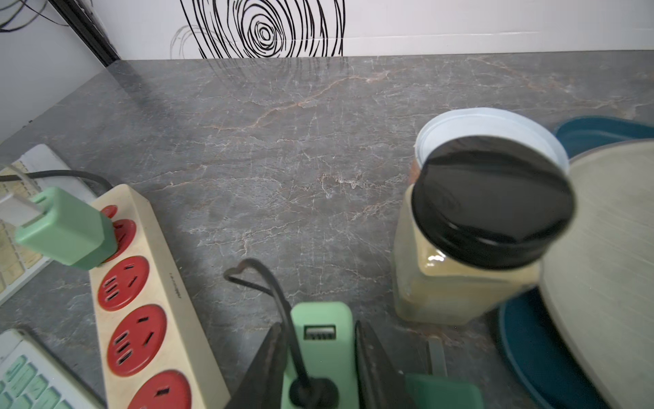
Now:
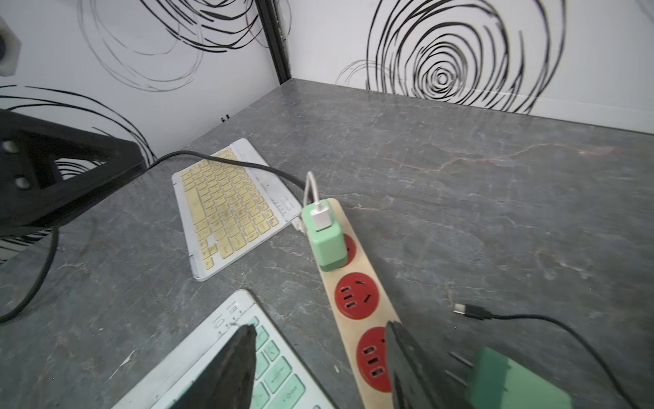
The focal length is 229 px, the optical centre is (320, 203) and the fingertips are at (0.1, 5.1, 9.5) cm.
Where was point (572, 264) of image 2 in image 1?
[347, 178]
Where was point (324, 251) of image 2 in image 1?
[47, 247]
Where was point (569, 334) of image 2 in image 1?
[336, 240]
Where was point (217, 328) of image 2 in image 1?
out of view
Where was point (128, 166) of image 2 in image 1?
out of view
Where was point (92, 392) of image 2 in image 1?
out of view
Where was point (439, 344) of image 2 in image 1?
[228, 297]
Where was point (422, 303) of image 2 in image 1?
[218, 262]
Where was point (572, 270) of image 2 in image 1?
[346, 184]
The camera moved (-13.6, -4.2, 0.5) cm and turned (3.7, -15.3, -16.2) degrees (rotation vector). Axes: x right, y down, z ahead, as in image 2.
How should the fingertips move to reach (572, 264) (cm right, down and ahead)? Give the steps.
Same point in image 1: (347, 178)
Lens distortion: small
Without the rotation = (347, 178) rotated by (-3.7, 15.3, 16.2) degrees = (416, 210)
Parallax in x = 416 − 572 = -156 px
Pixels from centre = 416 − 320 = 96 px
Depth = (focal length × move right − pixels from centre × move ahead) ÷ parallax = (229 × (-13.6) − 96 × 0.5) ÷ (-156) = (-3114.4 − 48) ÷ (-156) = -3162.4 ÷ (-156) = 20.3 cm
Right of the camera ≈ 22.4 cm
Down from the camera ≈ 5.0 cm
From the fingertips = (right, down, depth) − fingertips = (22.4, 5.0, 20.3) − (0.1, 5.1, 9.5) = (22.3, -0.1, 10.8) cm
Is that point where the fingertips would close? no
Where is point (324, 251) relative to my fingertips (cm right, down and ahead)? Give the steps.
Same point in image 1: (47, 247)
Lens distortion: small
Without the rotation = (47, 247) rotated by (-3.7, 15.3, 16.2) degrees = (158, 197)
Parallax in x = 158 − 324 = -166 px
Pixels from centre = 158 − 320 = -162 px
Depth = (focal length × move right − pixels from centre × move ahead) ÷ parallax = (229 × (-13.6) − (-162) × 0.5) ÷ (-166) = (-3114.4 − (-81)) ÷ (-166) = -3033.4 ÷ (-166) = 18.3 cm
Right of the camera ≈ 0.4 cm
Down from the camera ≈ 3.6 cm
From the fingertips = (right, down, depth) − fingertips = (0.4, 3.6, 18.3) − (0.1, 5.1, 9.5) = (0.3, -1.5, 8.8) cm
Is that point where the fingertips would close? no
